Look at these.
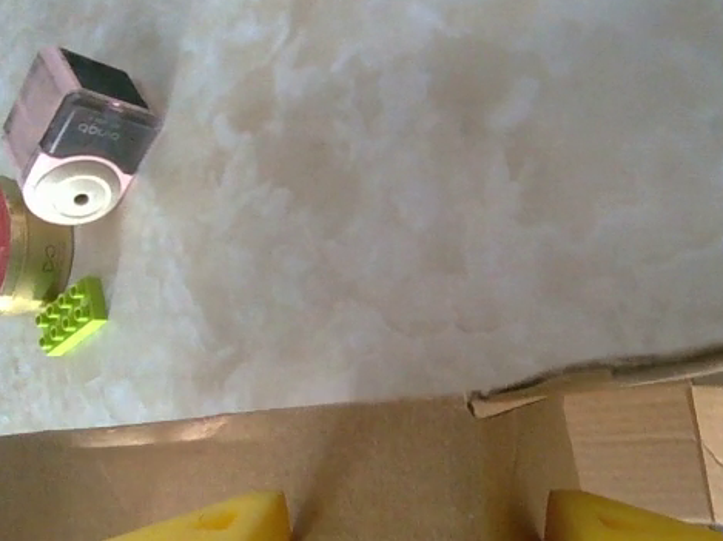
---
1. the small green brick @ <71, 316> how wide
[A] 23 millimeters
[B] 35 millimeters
B
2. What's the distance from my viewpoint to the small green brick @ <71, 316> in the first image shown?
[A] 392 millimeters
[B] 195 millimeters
A
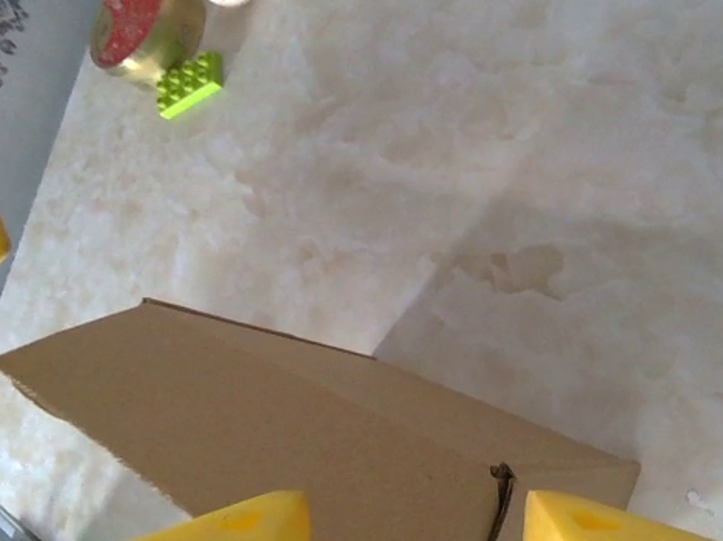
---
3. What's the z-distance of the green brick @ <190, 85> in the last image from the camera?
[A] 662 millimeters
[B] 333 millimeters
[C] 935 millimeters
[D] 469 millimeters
D
